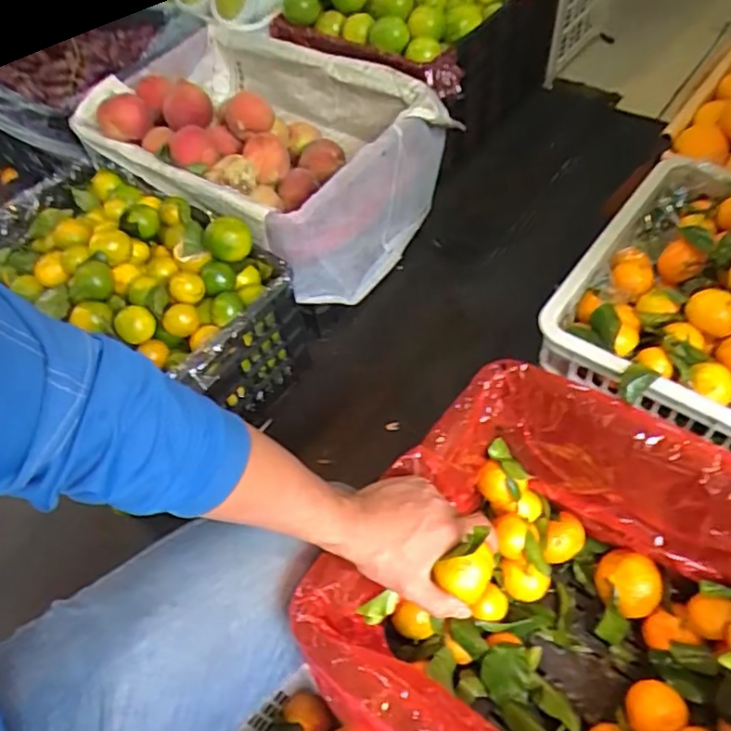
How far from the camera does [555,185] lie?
1015 millimetres

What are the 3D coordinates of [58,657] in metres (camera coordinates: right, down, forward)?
(-0.231, 0.219, 0.476)

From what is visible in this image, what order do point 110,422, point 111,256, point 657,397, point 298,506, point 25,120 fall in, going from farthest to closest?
1. point 25,120
2. point 111,256
3. point 657,397
4. point 298,506
5. point 110,422

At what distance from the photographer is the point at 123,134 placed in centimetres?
86.4

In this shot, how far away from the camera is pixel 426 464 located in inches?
23.27

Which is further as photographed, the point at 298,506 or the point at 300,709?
the point at 300,709

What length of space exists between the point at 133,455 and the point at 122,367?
5.1 centimetres

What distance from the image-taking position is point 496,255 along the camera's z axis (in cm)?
98.8

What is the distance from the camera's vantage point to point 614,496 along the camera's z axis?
0.651 metres

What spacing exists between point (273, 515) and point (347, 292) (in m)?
0.439

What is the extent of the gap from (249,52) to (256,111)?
138mm

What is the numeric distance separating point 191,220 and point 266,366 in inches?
8.29

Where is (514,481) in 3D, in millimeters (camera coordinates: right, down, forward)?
(167, 131, 711)

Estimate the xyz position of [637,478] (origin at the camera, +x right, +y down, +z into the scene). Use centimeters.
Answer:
(25.3, 10.5, 58.8)

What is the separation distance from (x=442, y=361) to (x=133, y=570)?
513 mm

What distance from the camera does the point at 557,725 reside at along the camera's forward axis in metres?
0.642

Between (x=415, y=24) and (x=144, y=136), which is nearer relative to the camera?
(x=415, y=24)

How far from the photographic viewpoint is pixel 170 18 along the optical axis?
911mm

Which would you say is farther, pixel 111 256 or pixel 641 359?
pixel 111 256

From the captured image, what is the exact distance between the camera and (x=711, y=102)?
0.774 meters

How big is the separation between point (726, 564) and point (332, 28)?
0.753 meters

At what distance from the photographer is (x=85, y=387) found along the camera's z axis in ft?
1.088

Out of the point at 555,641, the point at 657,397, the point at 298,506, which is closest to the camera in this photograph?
the point at 298,506
